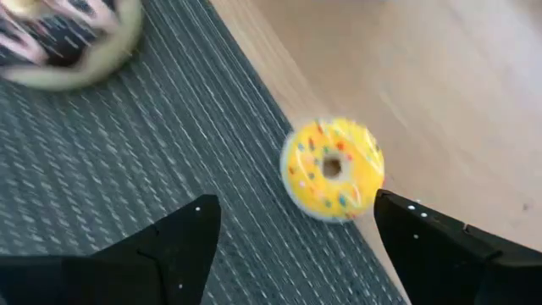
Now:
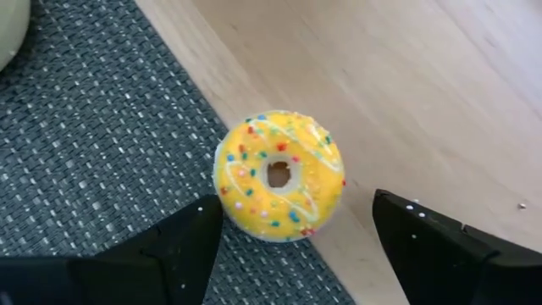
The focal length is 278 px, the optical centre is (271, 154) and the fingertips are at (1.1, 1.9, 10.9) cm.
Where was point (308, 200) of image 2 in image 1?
[355, 190]
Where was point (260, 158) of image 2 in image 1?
[323, 151]
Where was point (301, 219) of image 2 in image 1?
[347, 204]
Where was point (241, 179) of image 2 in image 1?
[307, 164]
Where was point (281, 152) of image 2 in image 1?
[339, 150]
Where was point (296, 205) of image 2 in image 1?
[345, 193]
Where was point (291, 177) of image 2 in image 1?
[341, 172]
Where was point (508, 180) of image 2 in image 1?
[517, 183]
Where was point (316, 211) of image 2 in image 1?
[359, 200]
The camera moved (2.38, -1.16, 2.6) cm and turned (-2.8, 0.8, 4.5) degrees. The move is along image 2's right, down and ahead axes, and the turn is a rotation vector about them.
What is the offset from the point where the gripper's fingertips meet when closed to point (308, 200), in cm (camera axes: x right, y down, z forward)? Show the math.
Match in image 1: (355, 190)
Lens distortion: small
With the camera's turn undone = (355, 190) rotated by (2.8, -0.8, -4.5) degrees = (352, 170)
Disparity in x = 352 − 308 = 44 px
Pixels from centre = 352 − 271 = 81 px
Depth = (focal length × move right − pixels from centre × move ahead) ÷ disparity = (278 × 2.38 − 81 × 2.6) ÷ 44 = (661.64 − 210.6) ÷ 44 = 451.04 ÷ 44 = 10.3 cm
Right of the camera = (x − centre x) × depth ÷ focal length = (308 − 271) × 10.3 ÷ 278 = 1.4 cm
Down from the camera = (y − centre y) × depth ÷ focal length = (200 − 154) × 10.3 ÷ 278 = 1.7 cm
From the fingertips = (right, down, depth) − fingertips = (1.4, 1.7, 10.3) − (1.1, 1.9, 10.9) = (0.3, -0.2, -0.6) cm
Between the fingers? yes
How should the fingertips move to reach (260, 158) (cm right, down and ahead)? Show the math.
Match in image 1: (323, 151)
Lens distortion: small
With the camera's turn undone = (323, 151) rotated by (2.8, -0.8, -4.5) degrees = (318, 134)
Disparity in x = 318 − 260 = 58 px
Pixels from centre = 318 − 271 = 47 px
Depth = (focal length × move right − pixels from centre × move ahead) ÷ disparity = (278 × 2.38 − 47 × 2.6) ÷ 58 = (661.64 − 122.2) ÷ 58 = 539.44 ÷ 58 = 9.3 cm
Right of the camera = (x − centre x) × depth ÷ focal length = (260 − 271) × 9.3 ÷ 278 = -0.4 cm
Down from the camera = (y − centre y) × depth ÷ focal length = (158 − 154) × 9.3 ÷ 278 = 0.1 cm
From the fingertips = (right, down, depth) − fingertips = (-0.4, 0.1, 9.3) − (1.1, 1.9, 10.9) = (-1.5, -1.8, -1.6) cm
Between the fingers? no
